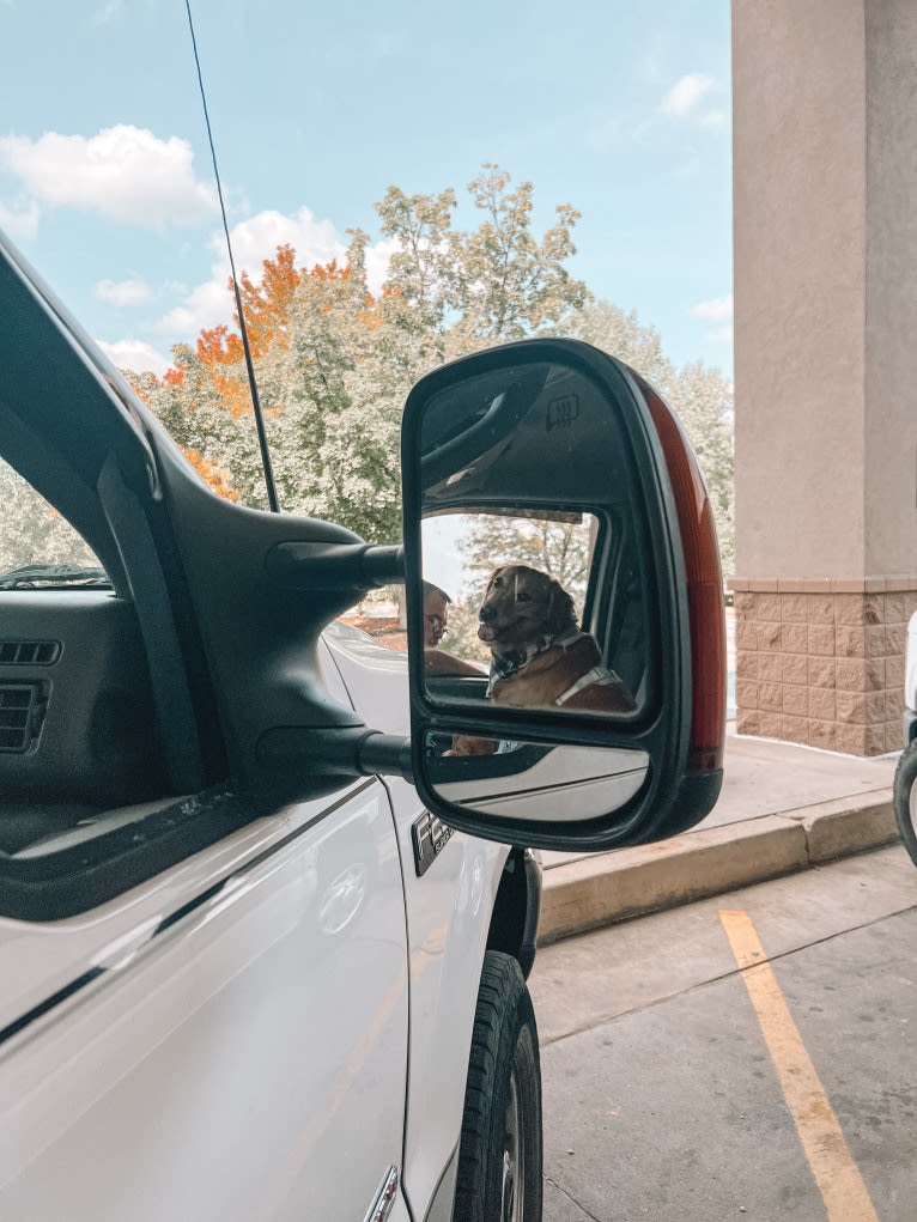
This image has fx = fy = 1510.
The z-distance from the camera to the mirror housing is 40.9 inches.
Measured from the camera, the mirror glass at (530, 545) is 43.2 inches away.
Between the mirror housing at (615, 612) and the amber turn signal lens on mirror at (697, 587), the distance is 2.3 inches.
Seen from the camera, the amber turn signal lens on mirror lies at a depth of 40.0 inches.
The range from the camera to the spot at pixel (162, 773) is 45.8 inches.
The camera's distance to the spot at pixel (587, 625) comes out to 41.4 inches.
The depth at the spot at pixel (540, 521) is 43.1 inches.
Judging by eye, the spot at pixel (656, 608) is 39.6 inches from the camera.
